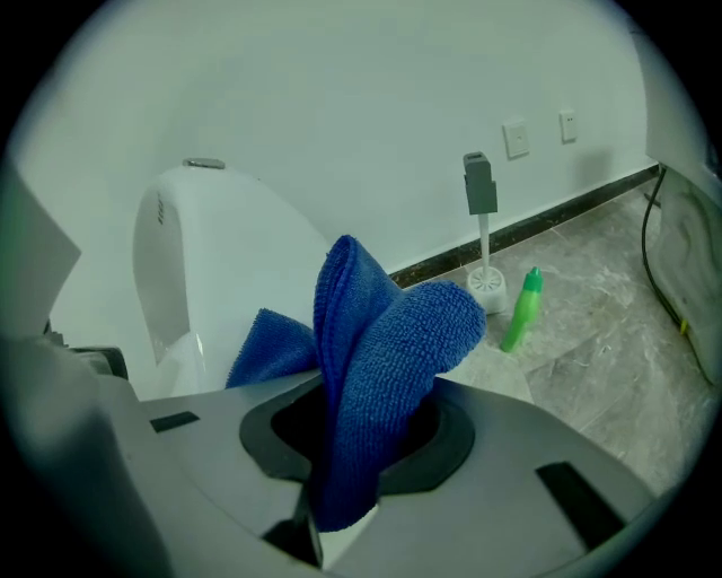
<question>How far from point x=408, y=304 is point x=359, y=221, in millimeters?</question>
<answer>433 millimeters</answer>
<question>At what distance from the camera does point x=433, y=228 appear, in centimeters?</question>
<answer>47.5 centimeters</answer>
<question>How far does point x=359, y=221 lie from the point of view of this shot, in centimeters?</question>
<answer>46.3 centimeters</answer>
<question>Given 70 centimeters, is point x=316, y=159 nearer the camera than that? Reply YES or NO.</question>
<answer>YES</answer>
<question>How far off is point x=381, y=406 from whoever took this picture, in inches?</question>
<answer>2.6 inches</answer>
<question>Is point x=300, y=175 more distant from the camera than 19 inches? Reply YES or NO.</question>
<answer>NO</answer>
